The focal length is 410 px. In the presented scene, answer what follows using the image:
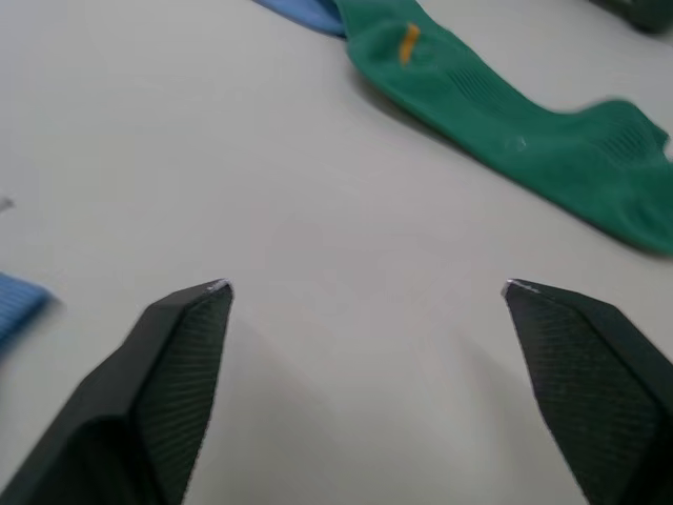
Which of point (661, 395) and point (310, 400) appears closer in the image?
point (661, 395)

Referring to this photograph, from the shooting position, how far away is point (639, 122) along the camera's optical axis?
8.13 inches

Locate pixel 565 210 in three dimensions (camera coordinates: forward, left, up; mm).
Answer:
(199, -113, 20)

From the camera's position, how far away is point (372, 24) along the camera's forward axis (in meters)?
0.255

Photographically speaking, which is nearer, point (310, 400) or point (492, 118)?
point (310, 400)

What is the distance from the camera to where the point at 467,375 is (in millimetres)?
116

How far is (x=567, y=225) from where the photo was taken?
7.61 inches

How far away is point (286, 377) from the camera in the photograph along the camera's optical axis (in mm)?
112

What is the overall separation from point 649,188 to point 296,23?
0.223 meters

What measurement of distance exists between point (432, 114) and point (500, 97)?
0.160 ft

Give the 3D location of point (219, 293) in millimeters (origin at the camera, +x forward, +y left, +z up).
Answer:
(93, 26, -9)

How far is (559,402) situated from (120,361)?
0.078m

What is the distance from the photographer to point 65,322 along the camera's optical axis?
121mm

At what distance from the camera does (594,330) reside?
0.225 ft

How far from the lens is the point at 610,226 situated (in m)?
0.189

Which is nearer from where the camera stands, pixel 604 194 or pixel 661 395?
pixel 661 395

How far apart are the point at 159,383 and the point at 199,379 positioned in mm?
17

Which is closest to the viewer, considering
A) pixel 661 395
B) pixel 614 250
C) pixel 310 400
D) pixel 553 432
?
pixel 661 395

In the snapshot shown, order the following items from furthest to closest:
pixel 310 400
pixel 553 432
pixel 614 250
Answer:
pixel 614 250, pixel 310 400, pixel 553 432

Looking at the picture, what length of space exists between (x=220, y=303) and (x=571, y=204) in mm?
176

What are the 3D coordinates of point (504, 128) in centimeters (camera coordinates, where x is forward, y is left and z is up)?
(20.8, -8.6, 6.3)

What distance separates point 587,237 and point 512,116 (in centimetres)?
7.5

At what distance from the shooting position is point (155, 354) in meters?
0.063
